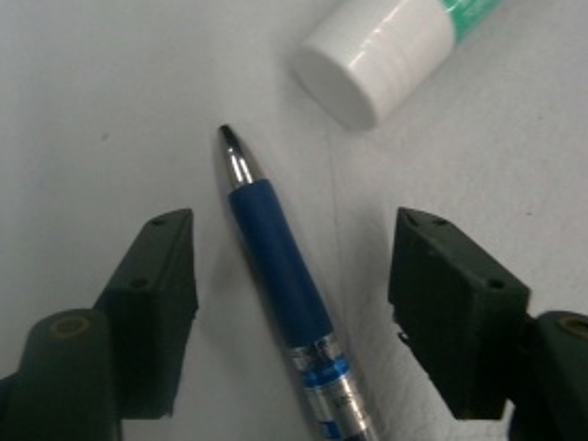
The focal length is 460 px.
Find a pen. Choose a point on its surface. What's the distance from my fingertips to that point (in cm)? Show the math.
Where the fingertips would meet: pixel (289, 245), depth ≈ 11.2 cm
Pen: pixel (299, 309), depth ≈ 10.4 cm
Forward = object depth - fingertip depth = 10.4 - 11.2 = -0.8 cm
Right of the fingertips ≈ 0.2 cm
Down from the fingertips ≈ 1.4 cm
Total distance = √(forward² + right² + down²) = √((-0.8)² + 0.2² + 1.4²) = 1.6 cm
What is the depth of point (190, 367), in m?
0.116
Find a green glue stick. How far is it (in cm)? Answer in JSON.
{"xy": [390, 35], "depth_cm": 9.6}
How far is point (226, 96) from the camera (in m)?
0.120
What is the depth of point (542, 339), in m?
0.063
